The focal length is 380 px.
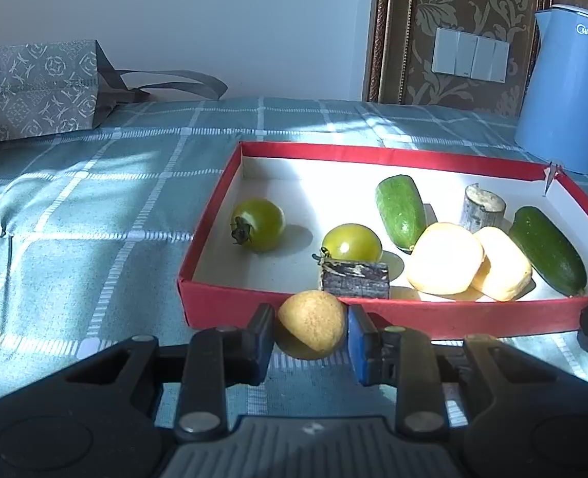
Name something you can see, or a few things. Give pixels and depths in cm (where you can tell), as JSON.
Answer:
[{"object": "red tray", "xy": [406, 319]}, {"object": "tan round fruit", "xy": [311, 324], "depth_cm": 13.5}]

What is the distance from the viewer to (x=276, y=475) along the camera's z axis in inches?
1.96

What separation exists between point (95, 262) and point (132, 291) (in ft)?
0.134

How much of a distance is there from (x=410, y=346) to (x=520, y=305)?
0.116m

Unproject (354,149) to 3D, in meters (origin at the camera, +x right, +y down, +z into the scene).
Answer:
(0.052, -0.078, 0.326)

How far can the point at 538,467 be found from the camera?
0.141ft

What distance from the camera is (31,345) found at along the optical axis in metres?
0.168

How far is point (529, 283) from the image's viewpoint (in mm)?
229

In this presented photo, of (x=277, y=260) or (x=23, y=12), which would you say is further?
(x=23, y=12)

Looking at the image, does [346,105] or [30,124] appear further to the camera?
[346,105]

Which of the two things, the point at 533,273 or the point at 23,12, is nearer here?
the point at 533,273

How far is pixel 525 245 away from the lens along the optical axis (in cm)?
24.2

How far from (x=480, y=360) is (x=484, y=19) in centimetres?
75.2

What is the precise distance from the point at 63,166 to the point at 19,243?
0.461 feet

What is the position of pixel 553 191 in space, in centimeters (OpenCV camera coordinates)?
(26.0, -4.5, 31.8)

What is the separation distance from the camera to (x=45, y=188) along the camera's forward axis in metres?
0.312

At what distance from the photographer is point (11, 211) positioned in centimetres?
27.3

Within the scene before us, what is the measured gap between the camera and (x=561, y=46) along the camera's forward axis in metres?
0.376
